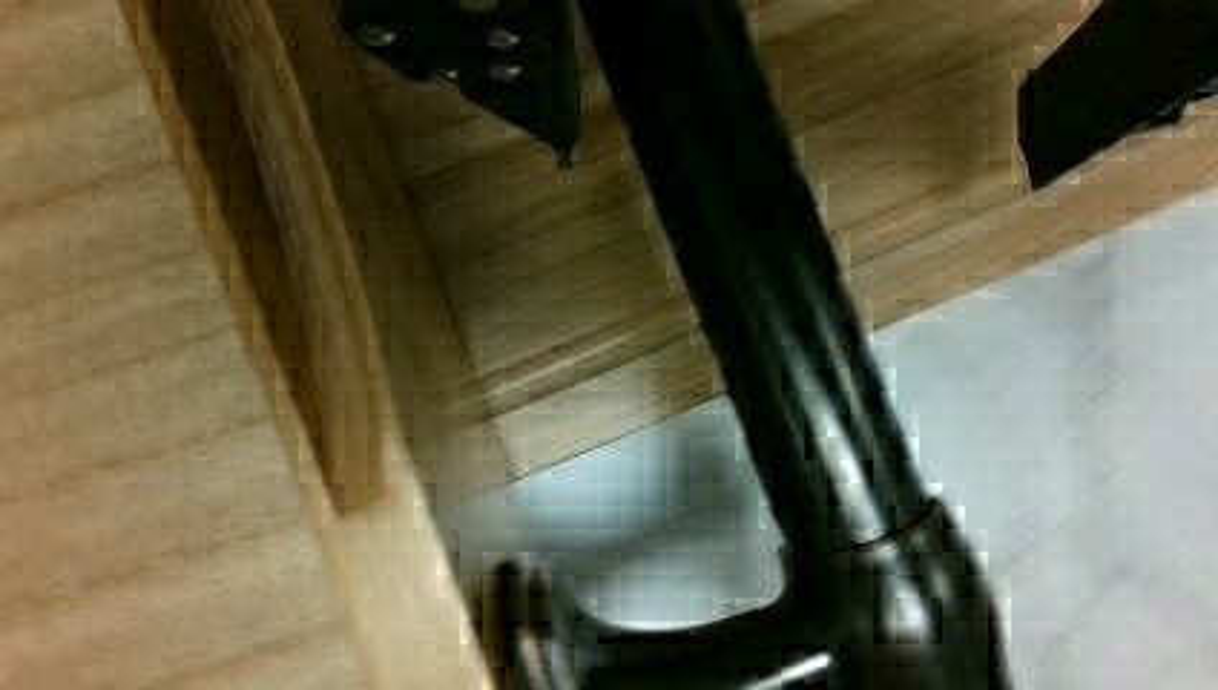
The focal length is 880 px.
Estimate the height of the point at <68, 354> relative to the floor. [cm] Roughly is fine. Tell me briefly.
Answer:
It's 0 cm up.
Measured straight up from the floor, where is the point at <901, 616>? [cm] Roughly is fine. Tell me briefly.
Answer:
It's 8 cm up.
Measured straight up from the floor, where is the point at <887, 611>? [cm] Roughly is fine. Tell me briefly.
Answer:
It's 8 cm up.
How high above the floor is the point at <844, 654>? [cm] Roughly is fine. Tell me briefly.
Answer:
It's 8 cm up.
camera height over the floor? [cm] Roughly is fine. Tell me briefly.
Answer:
The camera is at 21 cm.
